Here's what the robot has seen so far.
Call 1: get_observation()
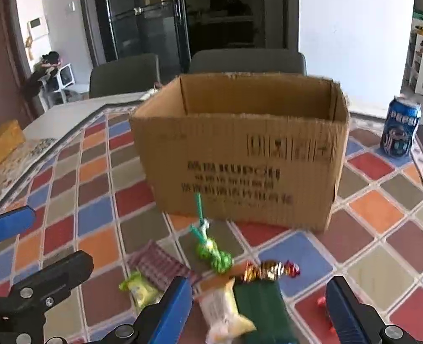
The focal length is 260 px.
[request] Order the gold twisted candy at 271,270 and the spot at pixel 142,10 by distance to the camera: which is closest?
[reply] gold twisted candy at 271,270
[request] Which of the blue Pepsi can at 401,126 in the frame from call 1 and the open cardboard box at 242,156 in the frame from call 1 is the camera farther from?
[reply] blue Pepsi can
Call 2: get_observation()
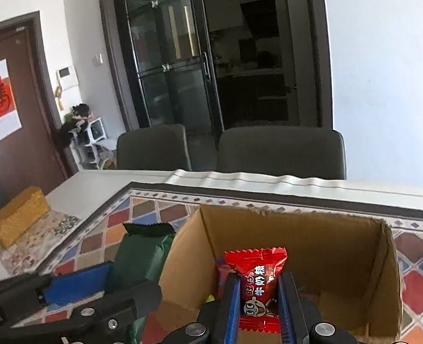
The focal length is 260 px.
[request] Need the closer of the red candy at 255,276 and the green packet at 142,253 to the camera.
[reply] red candy
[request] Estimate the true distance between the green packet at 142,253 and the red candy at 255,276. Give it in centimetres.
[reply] 7.3
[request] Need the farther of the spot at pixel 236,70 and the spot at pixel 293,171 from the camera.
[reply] spot at pixel 236,70
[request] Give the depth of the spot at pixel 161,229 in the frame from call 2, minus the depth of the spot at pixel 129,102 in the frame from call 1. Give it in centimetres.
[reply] -64.4
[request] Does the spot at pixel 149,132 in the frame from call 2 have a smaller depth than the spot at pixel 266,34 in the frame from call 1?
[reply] Yes
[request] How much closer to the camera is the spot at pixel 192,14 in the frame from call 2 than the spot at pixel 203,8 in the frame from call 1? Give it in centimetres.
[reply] 172.9
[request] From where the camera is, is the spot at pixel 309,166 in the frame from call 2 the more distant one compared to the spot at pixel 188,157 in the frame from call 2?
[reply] No
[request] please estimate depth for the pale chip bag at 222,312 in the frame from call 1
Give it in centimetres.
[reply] 20.8
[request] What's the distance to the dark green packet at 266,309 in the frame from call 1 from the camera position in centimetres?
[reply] 21.9
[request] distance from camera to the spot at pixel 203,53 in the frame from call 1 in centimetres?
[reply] 77.2
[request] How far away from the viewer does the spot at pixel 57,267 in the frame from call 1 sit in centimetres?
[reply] 10.9
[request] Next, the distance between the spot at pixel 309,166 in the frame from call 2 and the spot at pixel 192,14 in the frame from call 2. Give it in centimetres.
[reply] 131.2
